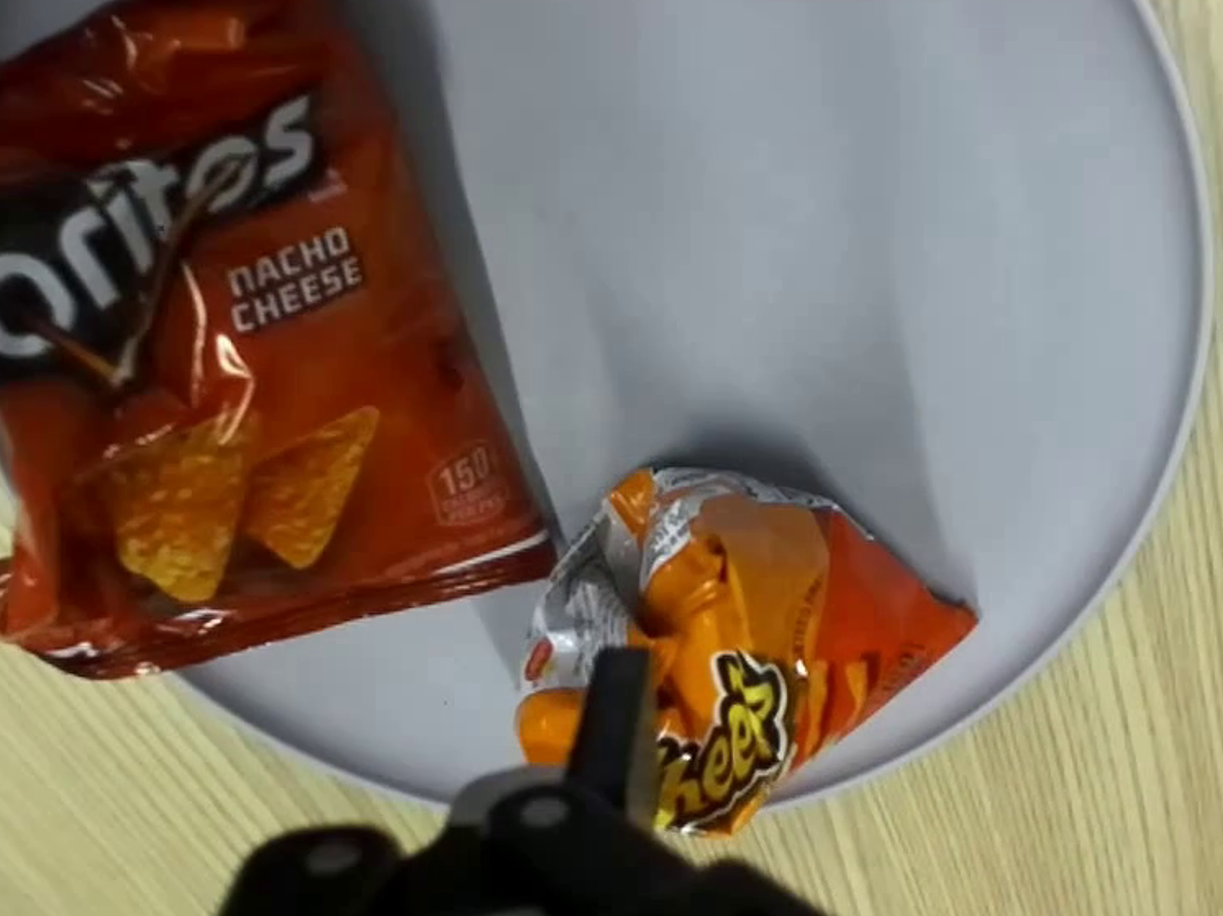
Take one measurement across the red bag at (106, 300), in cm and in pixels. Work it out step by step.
Physical size ≈ 12.2 cm
Edge pixels: (17, 57), (235, 653)
Size in pixels = √((235 − 17)² + (653 − 57)²) = 635 px
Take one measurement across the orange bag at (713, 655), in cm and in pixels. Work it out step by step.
Physical size ≈ 7.5 cm
Edge pixels: (574, 546), (829, 747)
Size in pixels = √((829 − 574)² + (747 − 546)²) = 325 px
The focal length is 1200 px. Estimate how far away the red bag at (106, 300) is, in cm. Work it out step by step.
Distance from the camera = focal length × physical size ÷ size in pixels = 1200 × 12.2 ÷ 635 = 23.1 cm
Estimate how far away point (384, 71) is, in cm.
23.4
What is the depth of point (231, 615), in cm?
25.2
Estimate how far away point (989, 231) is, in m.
0.254
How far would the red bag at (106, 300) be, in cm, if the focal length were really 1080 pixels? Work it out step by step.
Distance from the camera = focal length × physical size ÷ size in pixels = 1080 × 12.2 ÷ 635 = 20.7 cm
